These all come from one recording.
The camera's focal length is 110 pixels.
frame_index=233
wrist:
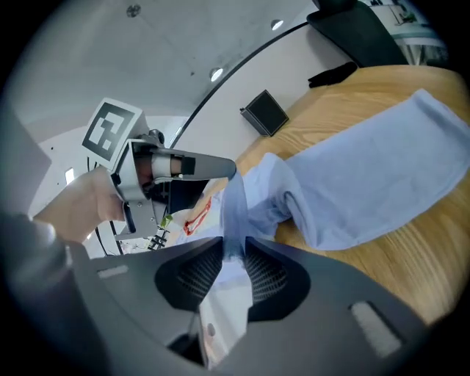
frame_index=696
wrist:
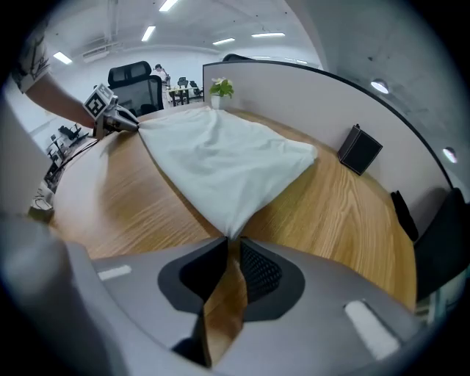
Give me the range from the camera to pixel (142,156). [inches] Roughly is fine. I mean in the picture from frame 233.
4

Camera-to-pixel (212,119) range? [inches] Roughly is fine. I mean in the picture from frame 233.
15

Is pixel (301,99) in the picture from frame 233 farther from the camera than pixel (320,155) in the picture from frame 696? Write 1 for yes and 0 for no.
1

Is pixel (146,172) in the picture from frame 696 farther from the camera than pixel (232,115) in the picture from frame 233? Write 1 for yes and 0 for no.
0

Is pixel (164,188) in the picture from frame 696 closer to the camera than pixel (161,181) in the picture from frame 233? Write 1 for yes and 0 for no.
0

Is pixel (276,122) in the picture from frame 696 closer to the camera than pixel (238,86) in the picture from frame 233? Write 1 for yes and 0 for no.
0

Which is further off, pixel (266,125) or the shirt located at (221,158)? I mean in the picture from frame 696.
pixel (266,125)

